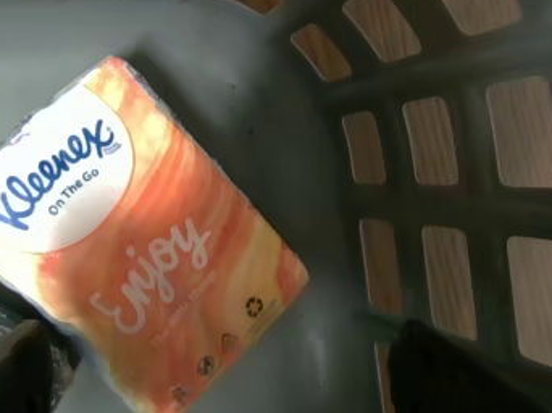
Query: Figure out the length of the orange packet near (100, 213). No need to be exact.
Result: Somewhere around 3 inches.
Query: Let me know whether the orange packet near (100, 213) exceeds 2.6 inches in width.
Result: Nope.
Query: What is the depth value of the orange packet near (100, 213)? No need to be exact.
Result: Depth: 4 inches.
